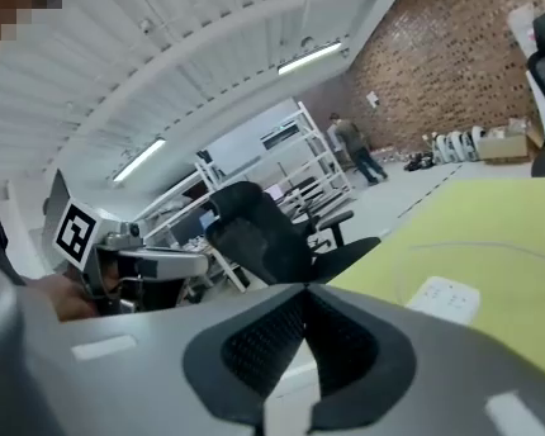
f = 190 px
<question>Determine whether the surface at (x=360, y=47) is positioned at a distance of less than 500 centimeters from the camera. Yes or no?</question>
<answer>yes</answer>
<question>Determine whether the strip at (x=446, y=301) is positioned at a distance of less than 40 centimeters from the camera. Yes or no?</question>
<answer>yes</answer>
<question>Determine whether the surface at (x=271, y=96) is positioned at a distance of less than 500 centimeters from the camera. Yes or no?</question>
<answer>yes</answer>
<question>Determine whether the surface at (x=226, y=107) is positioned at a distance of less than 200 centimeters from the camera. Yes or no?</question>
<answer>no</answer>
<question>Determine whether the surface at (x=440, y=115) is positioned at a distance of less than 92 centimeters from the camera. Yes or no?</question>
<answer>no</answer>
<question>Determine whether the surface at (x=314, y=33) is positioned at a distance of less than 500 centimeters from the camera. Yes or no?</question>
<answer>yes</answer>
